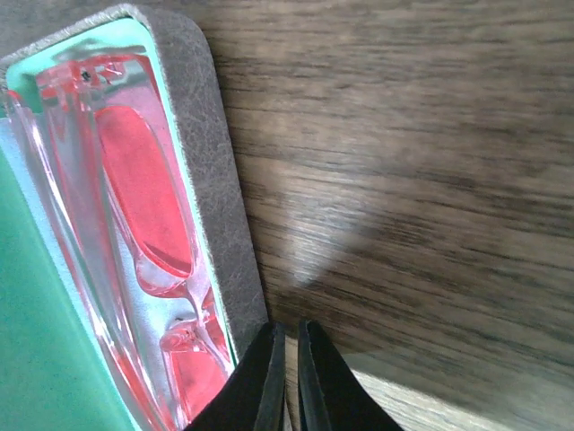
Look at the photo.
Which lies at the greater depth: the spot at pixel (482, 279) or the spot at pixel (384, 365)?
=> spot at pixel (384, 365)
Estimate the camera's range to the spot at pixel (339, 279). Measure in millimeters.
=> 84
Quick sanity check: the spot at pixel (212, 87) more than 100 mm out from the camera? Reply YES or NO.
=> NO.
what depth is the spot at pixel (108, 124) at
Measure in millimeters.
=> 95
How far back from the lens is the spot at pixel (475, 295), in millimeters?
=> 68
what is distance of the spot at pixel (514, 416) to the camera
Measure in millimeters.
=> 74
